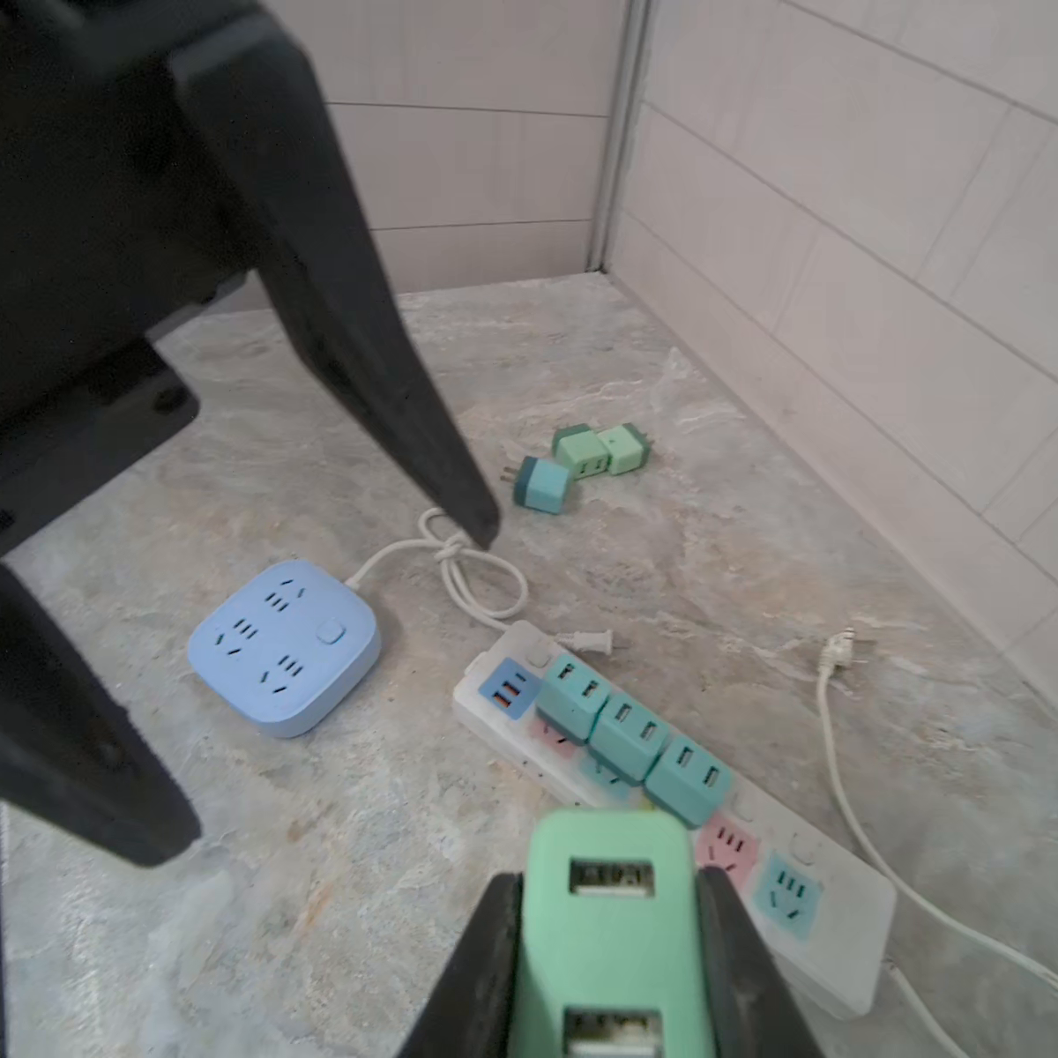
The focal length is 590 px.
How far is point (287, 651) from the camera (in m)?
0.392
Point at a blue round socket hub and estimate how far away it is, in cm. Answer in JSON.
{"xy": [286, 648], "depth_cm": 39.3}
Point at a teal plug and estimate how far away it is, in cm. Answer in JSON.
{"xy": [545, 479], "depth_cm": 55.4}
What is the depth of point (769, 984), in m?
0.069
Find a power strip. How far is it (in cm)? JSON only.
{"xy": [821, 905], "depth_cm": 36.9}
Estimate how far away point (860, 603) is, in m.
0.576
